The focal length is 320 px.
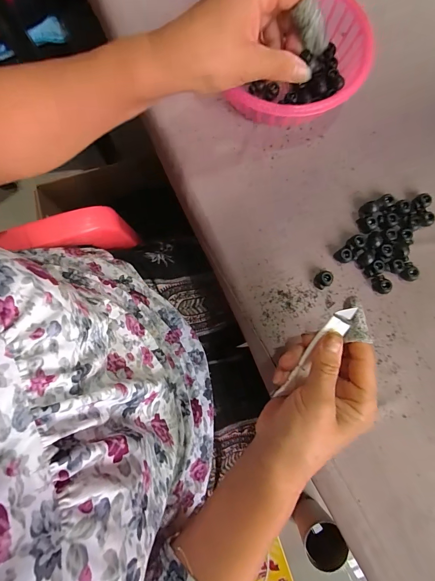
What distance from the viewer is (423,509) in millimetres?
294

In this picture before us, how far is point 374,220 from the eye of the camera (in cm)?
33.3

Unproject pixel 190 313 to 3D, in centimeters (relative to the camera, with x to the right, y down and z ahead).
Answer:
(-3.6, 3.1, 42.1)

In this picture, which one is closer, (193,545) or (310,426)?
(310,426)

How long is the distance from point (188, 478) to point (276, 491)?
0.163m

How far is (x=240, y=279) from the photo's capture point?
0.329 meters

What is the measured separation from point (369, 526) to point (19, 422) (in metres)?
0.308

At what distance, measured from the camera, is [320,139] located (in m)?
0.360

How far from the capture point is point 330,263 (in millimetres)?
334

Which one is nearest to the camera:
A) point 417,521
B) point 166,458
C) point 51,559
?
point 51,559

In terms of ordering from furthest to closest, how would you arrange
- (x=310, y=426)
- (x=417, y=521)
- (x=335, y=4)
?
1. (x=335, y=4)
2. (x=417, y=521)
3. (x=310, y=426)

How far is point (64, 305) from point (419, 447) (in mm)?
336

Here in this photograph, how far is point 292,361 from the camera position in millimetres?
267

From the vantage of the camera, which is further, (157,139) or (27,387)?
(157,139)

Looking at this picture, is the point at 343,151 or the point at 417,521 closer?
the point at 417,521

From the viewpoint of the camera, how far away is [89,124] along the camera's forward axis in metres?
0.277

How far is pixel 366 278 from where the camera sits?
0.332 metres

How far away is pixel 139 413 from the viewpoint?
0.268 m

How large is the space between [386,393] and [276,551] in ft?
1.892

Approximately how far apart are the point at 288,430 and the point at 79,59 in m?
0.330

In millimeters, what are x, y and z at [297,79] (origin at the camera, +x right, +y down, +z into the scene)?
(67, -177, 267)

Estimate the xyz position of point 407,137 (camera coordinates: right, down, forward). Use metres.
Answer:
(0.221, -0.177, 0.369)

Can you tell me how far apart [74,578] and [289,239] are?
0.995 ft
